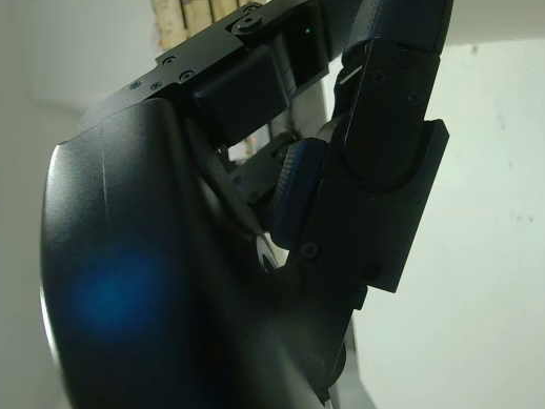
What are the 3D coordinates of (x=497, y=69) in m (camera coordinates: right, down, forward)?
(0.173, -0.104, 0.228)

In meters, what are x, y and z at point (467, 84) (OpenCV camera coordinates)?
(0.170, -0.104, 0.260)

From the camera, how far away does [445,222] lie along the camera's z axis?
328mm

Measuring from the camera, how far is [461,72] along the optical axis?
10.41 inches

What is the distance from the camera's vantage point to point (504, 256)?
10.21 inches

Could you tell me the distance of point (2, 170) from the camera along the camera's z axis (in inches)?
96.43

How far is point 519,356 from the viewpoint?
0.265 metres

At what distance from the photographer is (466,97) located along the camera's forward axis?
264 mm

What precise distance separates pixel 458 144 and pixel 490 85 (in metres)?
0.062

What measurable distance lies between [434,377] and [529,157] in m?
0.332

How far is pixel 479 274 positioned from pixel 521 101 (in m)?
0.162

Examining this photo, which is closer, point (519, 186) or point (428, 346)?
point (519, 186)

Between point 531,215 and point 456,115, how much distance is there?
0.355ft

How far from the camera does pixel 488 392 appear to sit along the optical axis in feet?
1.030

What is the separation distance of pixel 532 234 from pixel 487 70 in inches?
5.18

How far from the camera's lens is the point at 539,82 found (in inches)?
7.76

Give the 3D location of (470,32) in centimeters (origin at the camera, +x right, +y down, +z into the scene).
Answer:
(10.0, -8.7, 14.9)

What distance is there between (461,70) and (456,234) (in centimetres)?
15.8

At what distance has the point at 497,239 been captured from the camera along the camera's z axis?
263mm
